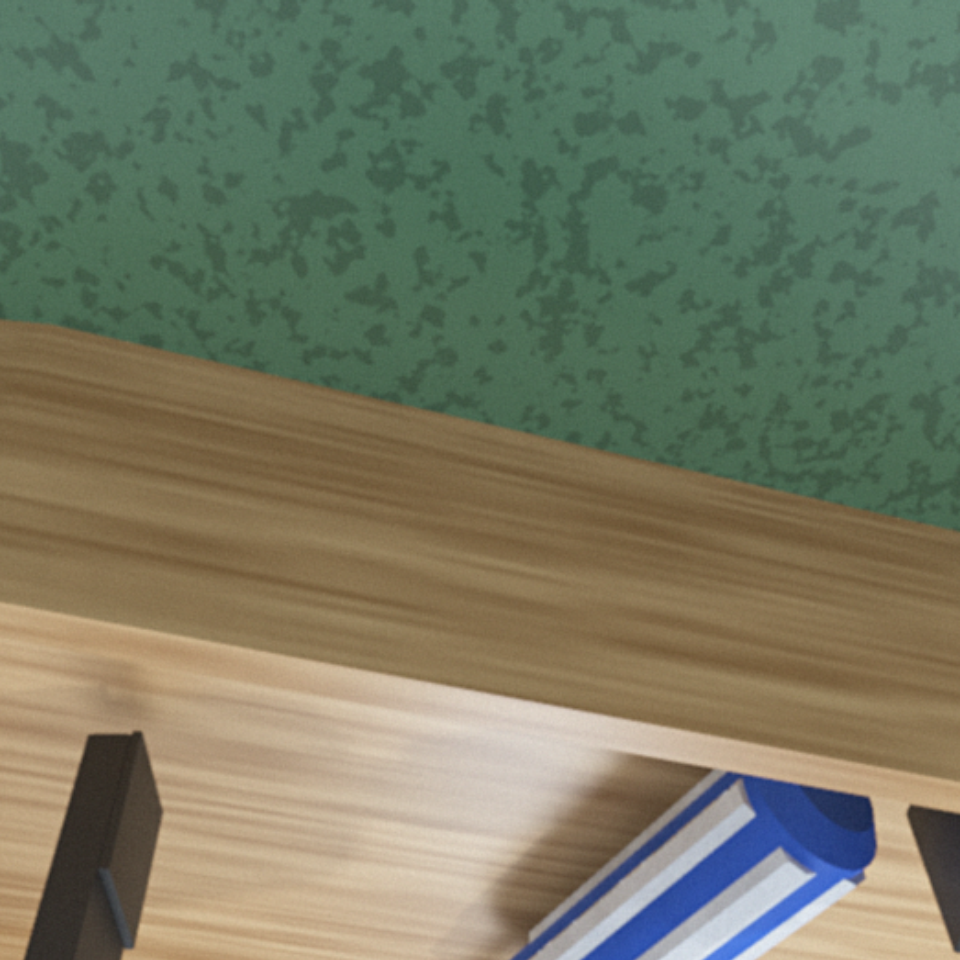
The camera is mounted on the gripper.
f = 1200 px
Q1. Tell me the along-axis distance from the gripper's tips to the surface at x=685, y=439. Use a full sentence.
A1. Counting only the direction the gripper points, the surface at x=685, y=439 is ahead of the jaw tips by 0.5 in.

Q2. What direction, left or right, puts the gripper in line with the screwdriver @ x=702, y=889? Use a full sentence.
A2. In this image, the screwdriver @ x=702, y=889 sits on the gripper's right.

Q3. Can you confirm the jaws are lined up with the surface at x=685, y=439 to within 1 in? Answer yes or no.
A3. No

